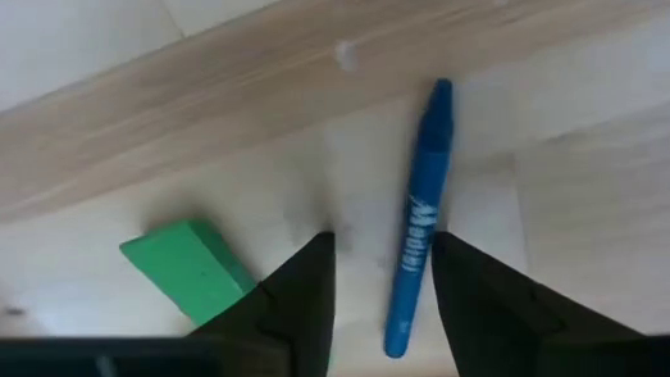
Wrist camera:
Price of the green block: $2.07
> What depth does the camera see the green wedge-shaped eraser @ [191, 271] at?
0.111 m.
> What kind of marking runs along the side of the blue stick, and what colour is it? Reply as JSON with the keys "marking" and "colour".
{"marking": "printed lettering", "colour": "white"}
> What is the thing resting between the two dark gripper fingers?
a blue pen or crayon
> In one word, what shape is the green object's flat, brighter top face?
Rectangular
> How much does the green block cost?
$2.07
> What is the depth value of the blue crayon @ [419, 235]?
0.103 m.
